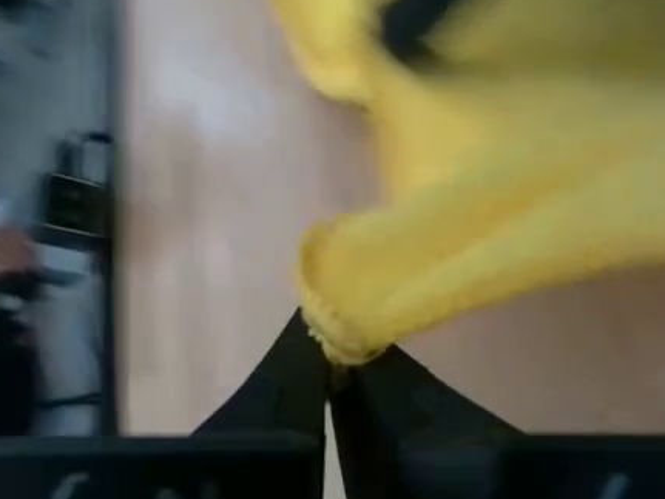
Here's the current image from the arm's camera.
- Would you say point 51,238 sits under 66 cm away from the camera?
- yes
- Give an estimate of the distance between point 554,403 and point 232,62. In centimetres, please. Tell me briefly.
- approx 25.3 cm
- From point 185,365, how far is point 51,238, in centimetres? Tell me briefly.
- approx 14.0 cm
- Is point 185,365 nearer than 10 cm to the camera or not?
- no
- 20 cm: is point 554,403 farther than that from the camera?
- no
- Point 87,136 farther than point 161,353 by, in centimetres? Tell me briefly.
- 8.8 cm more distance.
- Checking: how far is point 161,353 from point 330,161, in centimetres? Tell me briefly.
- About 16.5 cm, straight-line.
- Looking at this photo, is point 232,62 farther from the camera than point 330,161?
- yes
